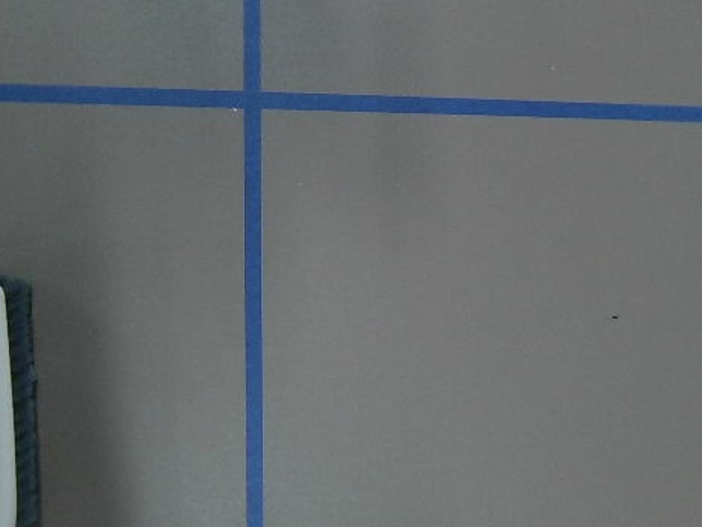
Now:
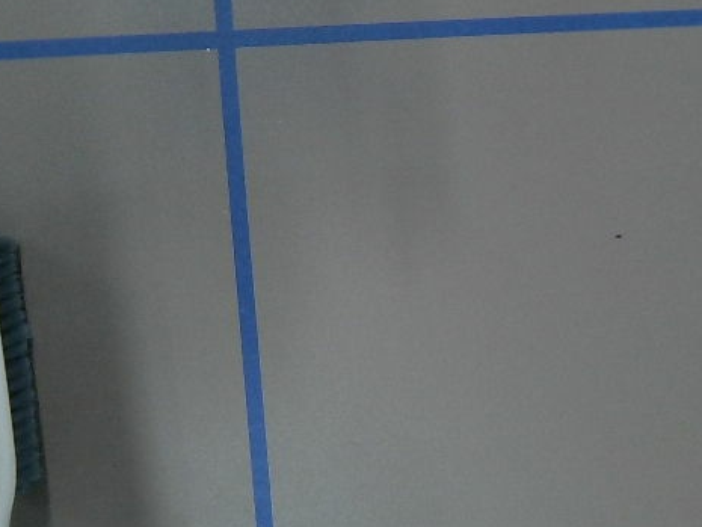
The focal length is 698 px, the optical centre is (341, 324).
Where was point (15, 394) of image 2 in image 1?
[19, 439]
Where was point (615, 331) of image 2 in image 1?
[605, 407]
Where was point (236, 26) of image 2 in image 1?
[263, 88]
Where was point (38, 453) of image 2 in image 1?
[35, 496]
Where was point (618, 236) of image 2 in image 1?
[614, 317]
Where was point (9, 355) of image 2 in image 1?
[16, 401]
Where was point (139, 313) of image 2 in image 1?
[147, 362]
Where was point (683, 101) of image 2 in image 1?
[683, 192]
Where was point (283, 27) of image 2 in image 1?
[308, 93]
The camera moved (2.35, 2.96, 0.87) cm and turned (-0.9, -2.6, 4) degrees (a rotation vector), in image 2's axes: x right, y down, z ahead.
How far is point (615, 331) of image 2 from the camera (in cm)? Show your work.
Same point in image 1: (605, 407)
Lens distortion: small
With the camera's turn undone = (605, 407) rotated by (0.9, 2.6, -4) degrees = (646, 377)
Disparity in y = 377 - 331 = 46 px
Pixels from centre = 377 - 324 = 53 px
Depth = (focal length · move down - pixels from centre · move ahead) / disparity = (698 · 2.96 - 53 · 0.87) / 46 = (2066.08 - 46.11) / 46 = 2019.97 / 46 = 43.9 cm
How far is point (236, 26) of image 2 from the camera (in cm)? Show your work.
Same point in image 1: (263, 88)
Lens distortion: small
With the camera's turn undone = (263, 88) rotated by (0.9, 2.6, -4) degrees = (278, 82)
Disparity in y = 82 - 26 = 56 px
Pixels from centre = 82 - 324 = -242 px
Depth = (focal length · move down - pixels from centre · move ahead) / disparity = (698 · 2.96 - (-242) · 0.87) / 56 = (2066.08 - (-210.54)) / 56 = 2276.62 / 56 = 40.7 cm
